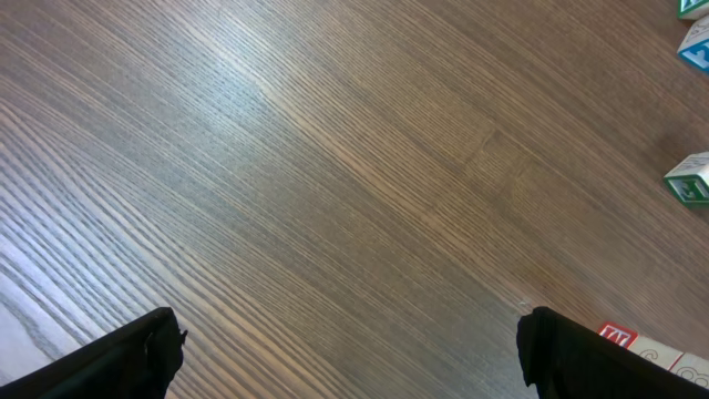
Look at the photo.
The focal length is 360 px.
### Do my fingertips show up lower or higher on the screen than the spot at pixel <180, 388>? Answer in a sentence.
In the photo, the fingertips appear higher than the spot at pixel <180, 388>.

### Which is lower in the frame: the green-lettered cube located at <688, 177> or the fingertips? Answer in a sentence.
The fingertips are lower in the frame.

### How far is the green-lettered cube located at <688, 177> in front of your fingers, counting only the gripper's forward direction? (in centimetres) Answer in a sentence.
Looking down the gripper's axis, the fingertips are behind the green-lettered cube located at <688, 177> by 18.1 centimeters.

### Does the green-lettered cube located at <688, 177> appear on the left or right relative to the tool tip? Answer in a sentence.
Measured against the claw, the green-lettered cube located at <688, 177> lies right.

